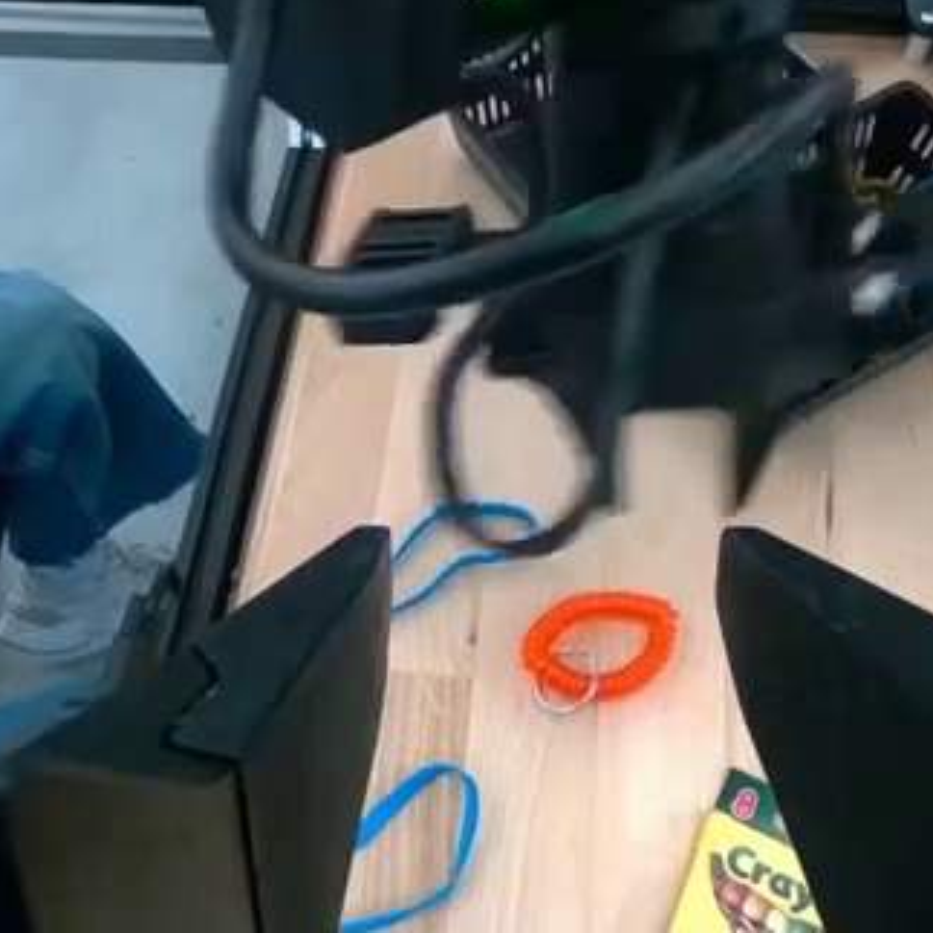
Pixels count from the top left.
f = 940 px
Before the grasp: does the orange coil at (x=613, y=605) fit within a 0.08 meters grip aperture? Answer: yes
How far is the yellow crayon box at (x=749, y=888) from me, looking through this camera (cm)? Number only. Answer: 30.6
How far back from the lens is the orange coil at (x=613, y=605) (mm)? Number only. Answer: 360
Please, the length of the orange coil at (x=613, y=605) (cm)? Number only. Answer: 5.6
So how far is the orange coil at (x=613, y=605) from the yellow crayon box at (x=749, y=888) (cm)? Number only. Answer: 10.5
